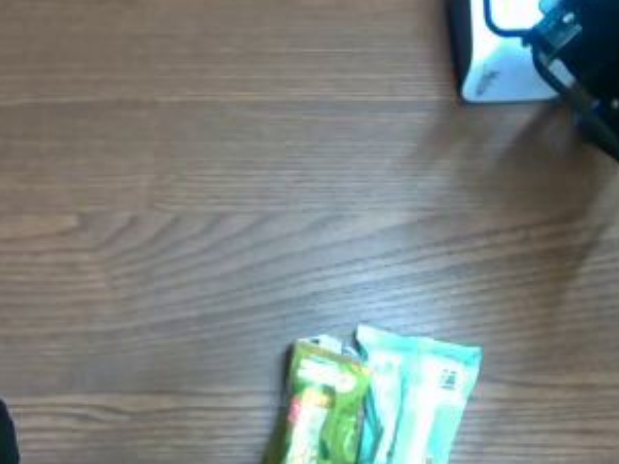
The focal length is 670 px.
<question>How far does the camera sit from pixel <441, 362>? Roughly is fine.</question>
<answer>18 inches</answer>
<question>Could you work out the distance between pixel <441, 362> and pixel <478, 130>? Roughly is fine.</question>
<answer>7 inches</answer>
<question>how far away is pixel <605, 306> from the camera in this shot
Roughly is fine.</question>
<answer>19 inches</answer>
